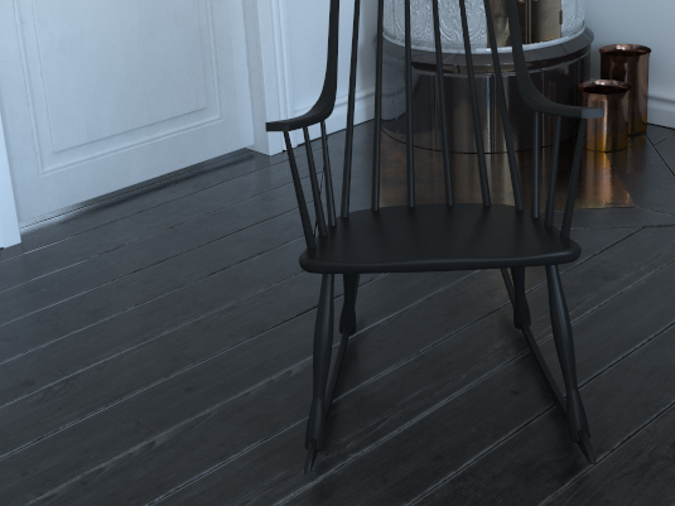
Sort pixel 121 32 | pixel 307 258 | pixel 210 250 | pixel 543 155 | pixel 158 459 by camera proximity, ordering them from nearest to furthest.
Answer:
1. pixel 307 258
2. pixel 158 459
3. pixel 210 250
4. pixel 121 32
5. pixel 543 155

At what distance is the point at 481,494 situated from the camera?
2.04m

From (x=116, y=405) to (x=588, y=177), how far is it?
170 cm

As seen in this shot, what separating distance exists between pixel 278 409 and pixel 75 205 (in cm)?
140

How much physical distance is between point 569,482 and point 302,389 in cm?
61

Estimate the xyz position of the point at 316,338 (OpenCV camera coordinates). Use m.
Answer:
(-0.04, 0.16, 2.09)

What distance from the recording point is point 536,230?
2160 millimetres

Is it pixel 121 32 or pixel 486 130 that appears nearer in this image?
pixel 121 32

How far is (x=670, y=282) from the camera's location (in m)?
2.74

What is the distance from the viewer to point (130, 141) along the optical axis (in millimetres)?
3466

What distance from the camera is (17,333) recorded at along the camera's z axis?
106 inches

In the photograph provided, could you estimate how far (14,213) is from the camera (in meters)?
3.16

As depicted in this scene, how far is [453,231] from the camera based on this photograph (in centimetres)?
218

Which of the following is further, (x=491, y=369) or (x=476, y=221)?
(x=491, y=369)

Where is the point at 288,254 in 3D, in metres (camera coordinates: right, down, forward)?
(-0.13, 0.00, 3.02)

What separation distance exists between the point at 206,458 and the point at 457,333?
0.68 meters

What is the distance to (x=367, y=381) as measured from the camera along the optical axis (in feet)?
7.89

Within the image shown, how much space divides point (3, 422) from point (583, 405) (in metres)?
1.19

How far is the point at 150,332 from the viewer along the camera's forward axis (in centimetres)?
266

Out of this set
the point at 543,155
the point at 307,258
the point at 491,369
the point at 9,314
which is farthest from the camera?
the point at 543,155

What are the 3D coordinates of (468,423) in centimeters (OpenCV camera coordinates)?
(26, 33, 224)

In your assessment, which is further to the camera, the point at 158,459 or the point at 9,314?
the point at 9,314

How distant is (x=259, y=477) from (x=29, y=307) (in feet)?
3.22
